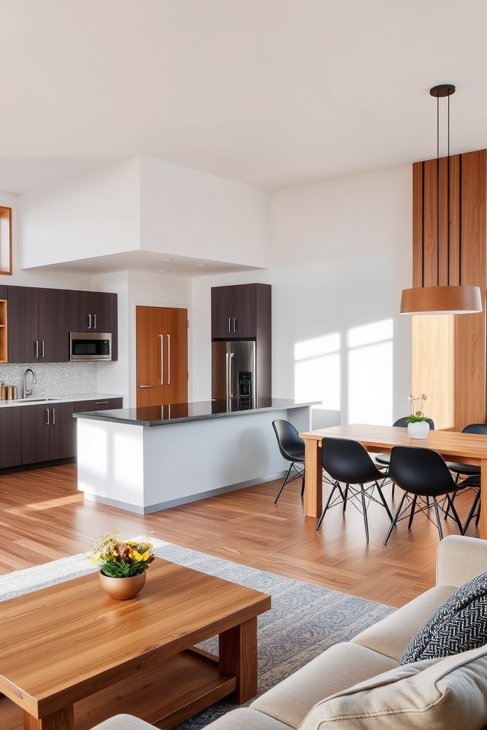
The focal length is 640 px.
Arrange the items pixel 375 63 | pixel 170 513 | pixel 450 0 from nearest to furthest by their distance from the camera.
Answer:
pixel 450 0, pixel 375 63, pixel 170 513

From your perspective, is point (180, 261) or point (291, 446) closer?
point (291, 446)

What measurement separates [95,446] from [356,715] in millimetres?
4948

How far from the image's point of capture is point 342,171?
7.34 meters

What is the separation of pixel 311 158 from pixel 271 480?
343 centimetres

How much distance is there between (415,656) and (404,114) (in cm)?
507

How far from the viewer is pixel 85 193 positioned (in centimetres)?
712

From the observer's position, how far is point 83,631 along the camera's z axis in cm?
216

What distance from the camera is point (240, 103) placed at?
5252mm

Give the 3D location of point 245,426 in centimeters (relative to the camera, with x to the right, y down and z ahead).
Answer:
(2, 61, 628)

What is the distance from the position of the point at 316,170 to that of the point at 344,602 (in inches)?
204

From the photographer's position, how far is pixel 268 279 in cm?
838

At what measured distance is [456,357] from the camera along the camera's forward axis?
665 cm

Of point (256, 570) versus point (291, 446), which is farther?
point (291, 446)

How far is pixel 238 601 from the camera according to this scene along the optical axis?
245cm

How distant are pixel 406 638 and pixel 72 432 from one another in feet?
21.0

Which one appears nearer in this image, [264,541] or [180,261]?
[264,541]

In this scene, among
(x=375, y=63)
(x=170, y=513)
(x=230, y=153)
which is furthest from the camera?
(x=230, y=153)

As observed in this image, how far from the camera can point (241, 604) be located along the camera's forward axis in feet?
7.95

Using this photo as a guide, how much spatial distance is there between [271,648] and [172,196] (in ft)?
16.8

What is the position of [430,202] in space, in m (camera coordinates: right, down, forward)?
(1.97, -1.71, 6.85)

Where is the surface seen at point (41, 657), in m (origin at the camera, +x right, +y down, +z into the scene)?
(-0.64, 0.93, 1.98)

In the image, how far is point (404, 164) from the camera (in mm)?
7089
